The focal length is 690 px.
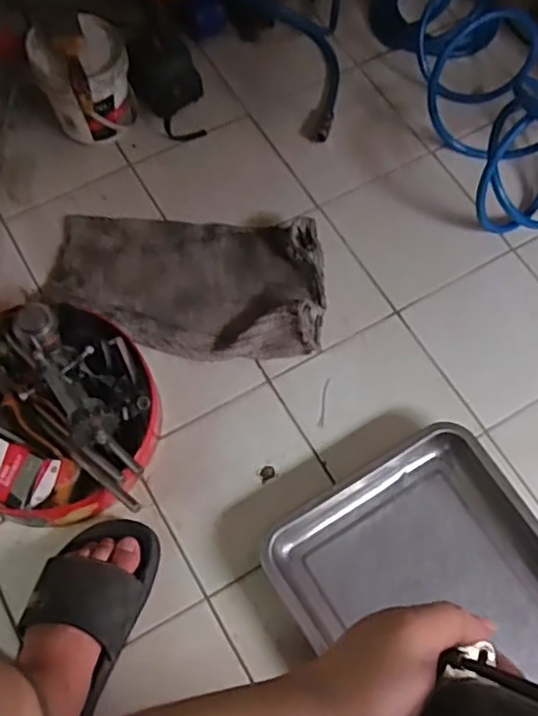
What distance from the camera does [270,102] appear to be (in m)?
1.084

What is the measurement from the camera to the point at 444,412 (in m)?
0.854

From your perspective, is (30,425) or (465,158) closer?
(30,425)

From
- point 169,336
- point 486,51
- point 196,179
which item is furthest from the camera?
point 486,51

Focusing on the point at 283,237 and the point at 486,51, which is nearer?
the point at 283,237

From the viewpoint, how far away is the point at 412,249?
96.8cm

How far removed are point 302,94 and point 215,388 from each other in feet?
1.657

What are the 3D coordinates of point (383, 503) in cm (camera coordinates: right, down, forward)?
(13.7, 17.3, 81.0)

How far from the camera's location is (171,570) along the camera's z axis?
30.80 inches

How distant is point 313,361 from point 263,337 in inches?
2.81

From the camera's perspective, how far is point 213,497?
82.5 centimetres

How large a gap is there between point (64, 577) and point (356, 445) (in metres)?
0.371

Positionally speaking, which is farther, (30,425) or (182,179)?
(182,179)

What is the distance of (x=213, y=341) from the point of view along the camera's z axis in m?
0.899

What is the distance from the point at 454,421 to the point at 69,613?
1.619 feet

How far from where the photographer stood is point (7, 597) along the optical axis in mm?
756

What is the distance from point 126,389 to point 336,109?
541 mm

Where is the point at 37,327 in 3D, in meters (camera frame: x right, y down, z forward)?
(-0.275, -0.036, 0.830)

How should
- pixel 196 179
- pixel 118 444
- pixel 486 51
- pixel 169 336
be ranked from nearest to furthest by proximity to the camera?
pixel 118 444
pixel 169 336
pixel 196 179
pixel 486 51

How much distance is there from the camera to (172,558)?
2.589ft

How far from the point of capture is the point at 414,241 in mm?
976

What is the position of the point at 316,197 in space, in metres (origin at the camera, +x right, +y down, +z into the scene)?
(0.068, -0.228, 1.000)

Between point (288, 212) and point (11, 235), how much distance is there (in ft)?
1.265
